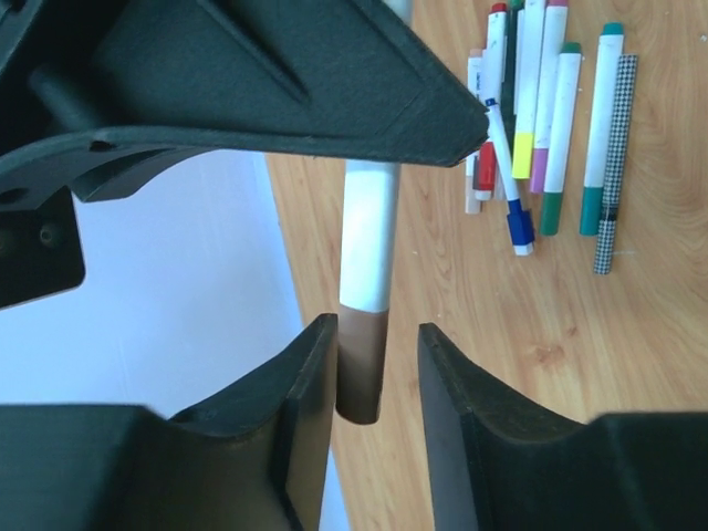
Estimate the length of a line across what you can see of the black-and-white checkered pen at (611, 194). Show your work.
Physical size ≈ 12.7 cm
Endpoints: (601, 273), (629, 55)
Apparent size = sqrt((629 - 601)^2 + (273 - 55)^2) = 220 px
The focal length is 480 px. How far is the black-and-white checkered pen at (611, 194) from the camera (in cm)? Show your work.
Distance from the camera = focal length * physical size / apparent size = 480 * 12.7 / 220 = 27.7 cm
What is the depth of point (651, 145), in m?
0.270
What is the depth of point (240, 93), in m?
0.100
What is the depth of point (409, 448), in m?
0.531
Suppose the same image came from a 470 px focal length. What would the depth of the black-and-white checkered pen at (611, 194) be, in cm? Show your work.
Distance from the camera = focal length * physical size / apparent size = 470 * 12.7 / 220 = 27.1 cm
